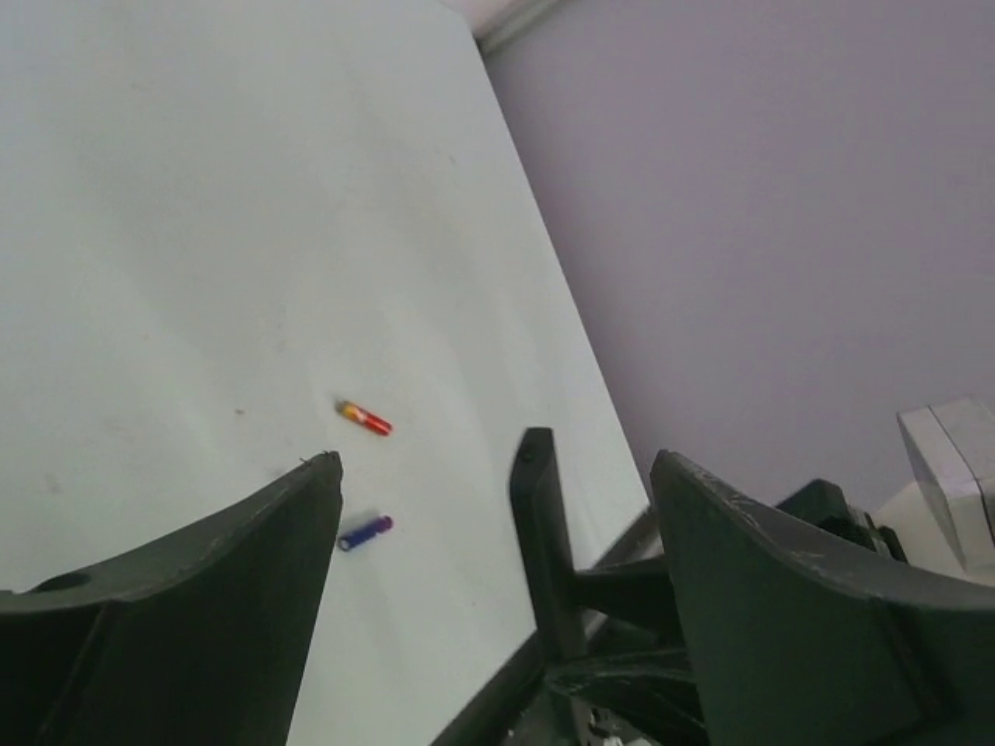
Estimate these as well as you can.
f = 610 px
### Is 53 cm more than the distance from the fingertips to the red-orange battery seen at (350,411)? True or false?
true

